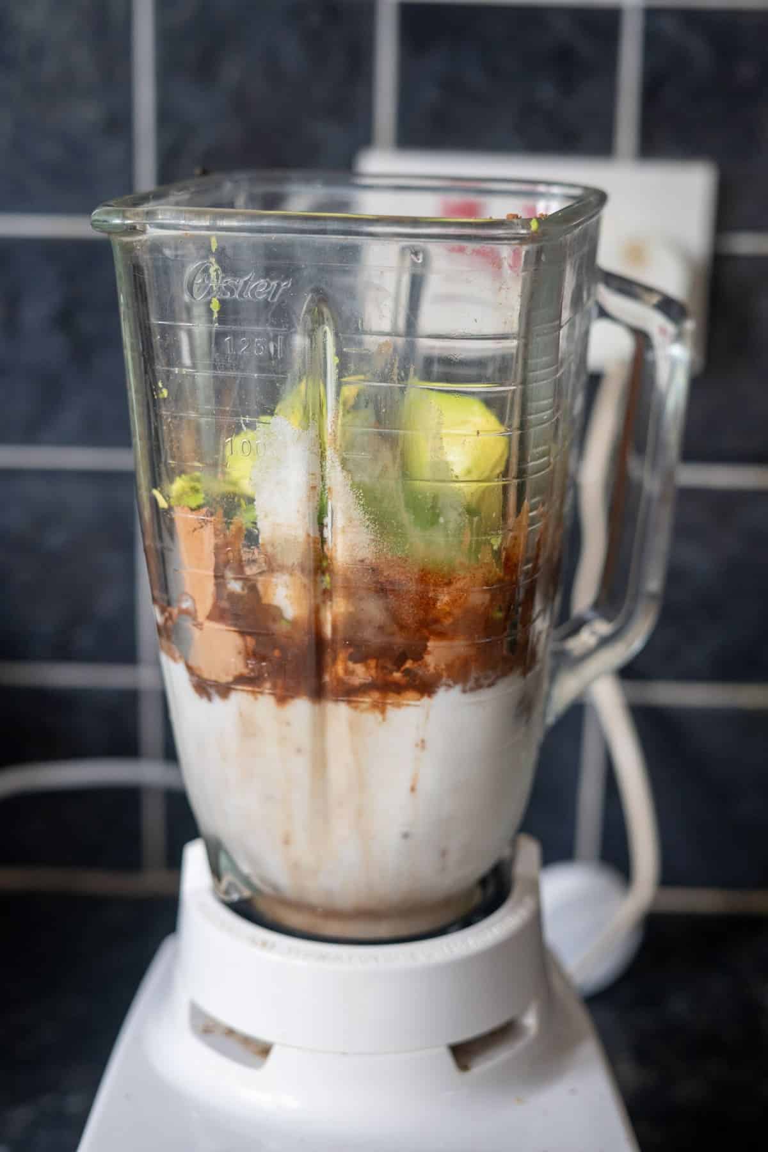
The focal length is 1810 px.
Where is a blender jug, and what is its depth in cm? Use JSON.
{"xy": [376, 520], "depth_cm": 44.1}
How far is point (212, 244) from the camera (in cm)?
43.2
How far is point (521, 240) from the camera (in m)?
0.422
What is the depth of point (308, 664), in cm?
45.4
